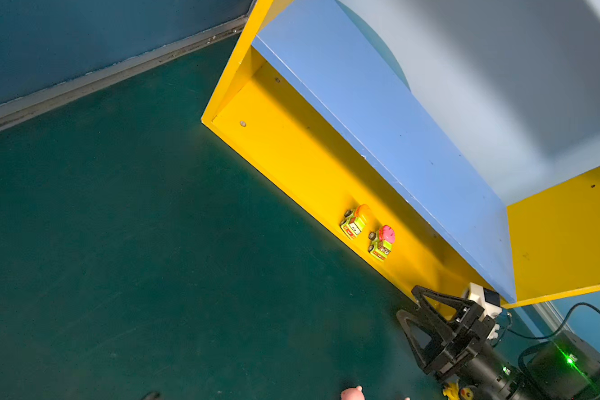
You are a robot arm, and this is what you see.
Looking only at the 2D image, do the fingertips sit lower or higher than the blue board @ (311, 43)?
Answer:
lower
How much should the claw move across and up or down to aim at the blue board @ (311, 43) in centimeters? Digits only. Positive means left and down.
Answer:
[0.9, -10.3]
